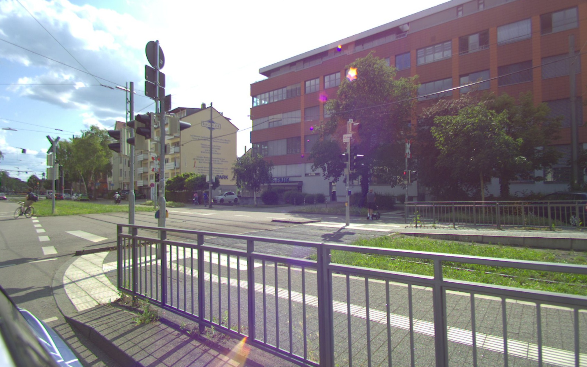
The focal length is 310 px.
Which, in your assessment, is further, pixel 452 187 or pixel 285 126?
pixel 285 126

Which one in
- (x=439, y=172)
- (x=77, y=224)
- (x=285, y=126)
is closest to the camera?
(x=77, y=224)

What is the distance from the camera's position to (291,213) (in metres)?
23.6

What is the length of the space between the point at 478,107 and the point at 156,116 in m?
17.8

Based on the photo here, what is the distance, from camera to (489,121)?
17.2m

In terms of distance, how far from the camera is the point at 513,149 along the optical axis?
1579cm

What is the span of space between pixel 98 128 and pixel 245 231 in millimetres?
64091

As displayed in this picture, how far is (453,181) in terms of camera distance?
22.0m

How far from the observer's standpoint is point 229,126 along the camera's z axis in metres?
63.4

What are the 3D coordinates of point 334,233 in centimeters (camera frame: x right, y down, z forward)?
(167, 182, 1122)

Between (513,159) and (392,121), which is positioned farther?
(392,121)

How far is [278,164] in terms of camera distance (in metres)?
51.0

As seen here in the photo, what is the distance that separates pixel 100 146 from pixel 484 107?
69848 mm

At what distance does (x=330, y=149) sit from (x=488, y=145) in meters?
14.7

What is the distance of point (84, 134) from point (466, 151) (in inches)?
2685

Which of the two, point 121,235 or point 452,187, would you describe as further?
point 452,187

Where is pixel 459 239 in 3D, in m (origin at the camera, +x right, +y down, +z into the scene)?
(5.32, 1.71, 9.51)

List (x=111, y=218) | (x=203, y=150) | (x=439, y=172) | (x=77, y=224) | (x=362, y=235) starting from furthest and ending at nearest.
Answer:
(x=203, y=150) > (x=439, y=172) > (x=111, y=218) > (x=77, y=224) > (x=362, y=235)

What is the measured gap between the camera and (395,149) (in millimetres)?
27352

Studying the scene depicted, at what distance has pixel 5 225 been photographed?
16.1 m

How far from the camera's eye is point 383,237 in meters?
9.83

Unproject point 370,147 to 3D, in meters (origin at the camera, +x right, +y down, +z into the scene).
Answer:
(7.12, -2.94, 26.73)

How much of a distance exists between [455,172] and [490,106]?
16.0ft
